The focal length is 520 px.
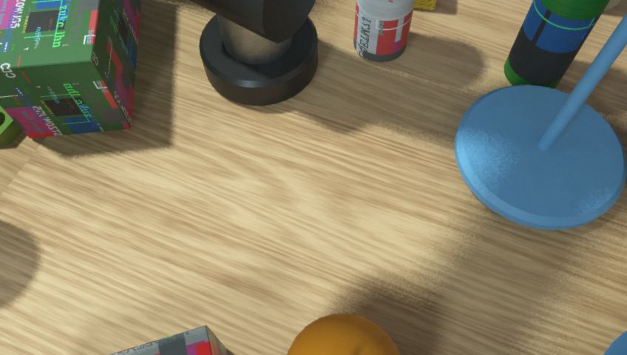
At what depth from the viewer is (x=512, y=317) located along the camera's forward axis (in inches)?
15.31

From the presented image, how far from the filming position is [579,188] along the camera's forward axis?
420mm

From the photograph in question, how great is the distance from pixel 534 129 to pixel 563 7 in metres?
0.101

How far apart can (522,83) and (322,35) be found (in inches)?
7.92

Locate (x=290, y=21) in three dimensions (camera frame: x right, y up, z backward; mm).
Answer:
(-18, 128, -422)

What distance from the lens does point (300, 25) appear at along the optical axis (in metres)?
0.441

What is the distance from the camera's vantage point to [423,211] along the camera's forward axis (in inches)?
17.03

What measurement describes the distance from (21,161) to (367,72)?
331mm

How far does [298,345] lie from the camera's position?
32.6 cm

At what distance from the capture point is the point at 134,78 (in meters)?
0.503

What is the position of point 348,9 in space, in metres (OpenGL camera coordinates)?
(0.037, 0.179, -0.549)

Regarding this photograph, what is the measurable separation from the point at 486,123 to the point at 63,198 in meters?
0.371

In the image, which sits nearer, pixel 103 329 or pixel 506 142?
pixel 103 329

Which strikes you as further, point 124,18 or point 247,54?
point 124,18

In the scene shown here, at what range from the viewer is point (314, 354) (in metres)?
0.313

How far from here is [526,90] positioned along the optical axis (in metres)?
0.469

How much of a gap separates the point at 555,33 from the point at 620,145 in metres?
0.111

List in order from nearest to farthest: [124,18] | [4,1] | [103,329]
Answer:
[103,329], [4,1], [124,18]

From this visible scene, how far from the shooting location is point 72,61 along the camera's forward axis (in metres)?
0.396

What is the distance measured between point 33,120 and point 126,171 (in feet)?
0.298

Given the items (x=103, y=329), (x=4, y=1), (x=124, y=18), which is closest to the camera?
(x=103, y=329)

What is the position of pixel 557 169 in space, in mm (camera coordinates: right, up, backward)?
(203, 6, -429)
